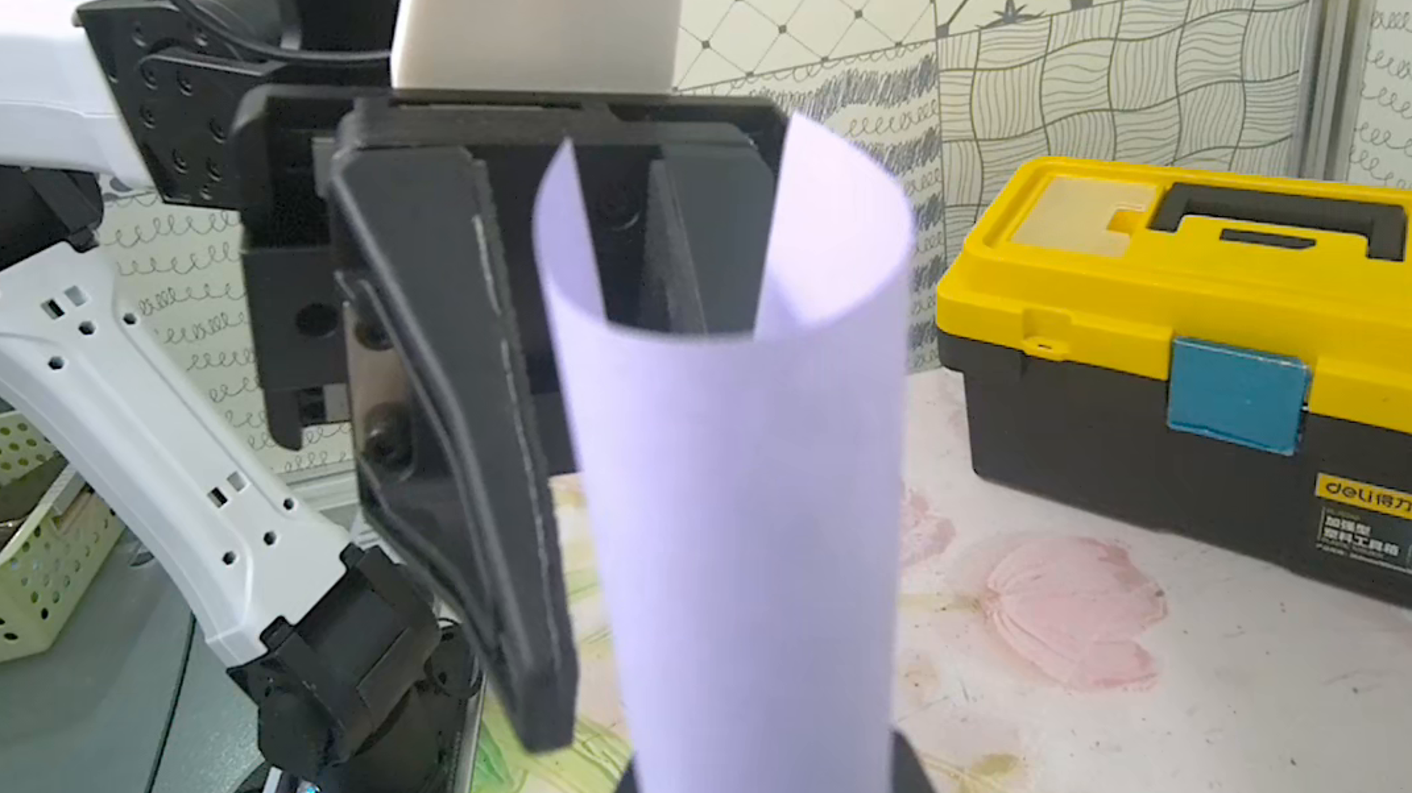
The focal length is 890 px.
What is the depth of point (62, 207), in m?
0.398
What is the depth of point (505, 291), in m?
0.123
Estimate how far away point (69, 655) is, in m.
0.639
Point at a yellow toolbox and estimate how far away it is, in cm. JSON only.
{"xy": [1373, 386], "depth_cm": 44.3}
